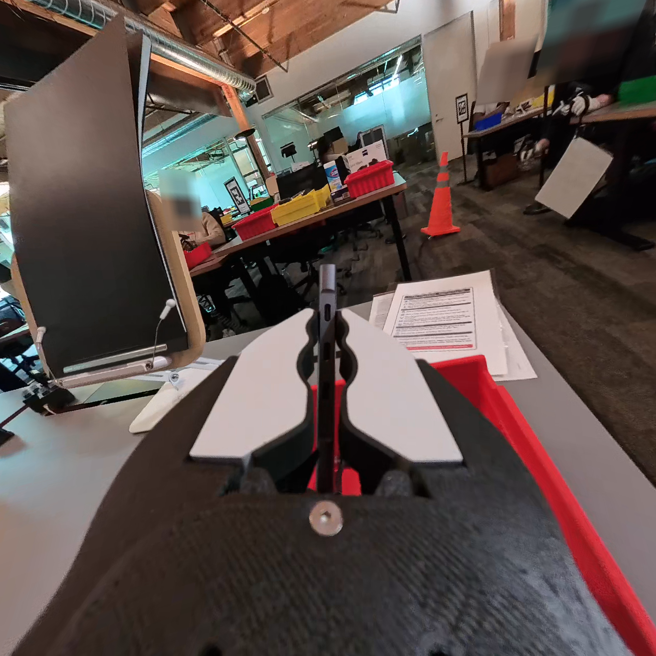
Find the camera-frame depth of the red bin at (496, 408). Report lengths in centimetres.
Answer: 20.6
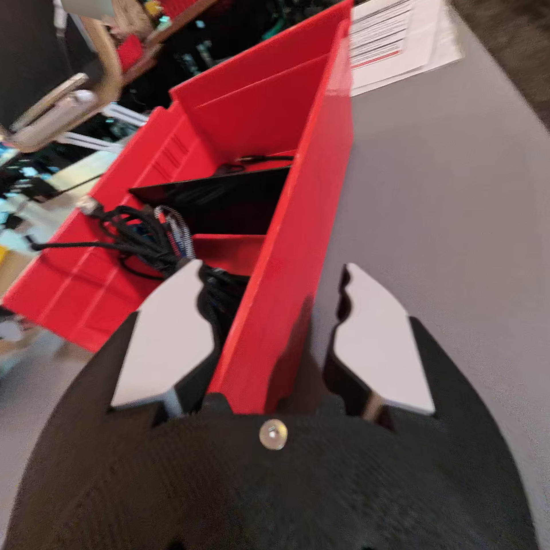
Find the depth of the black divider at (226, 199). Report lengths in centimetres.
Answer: 19.2
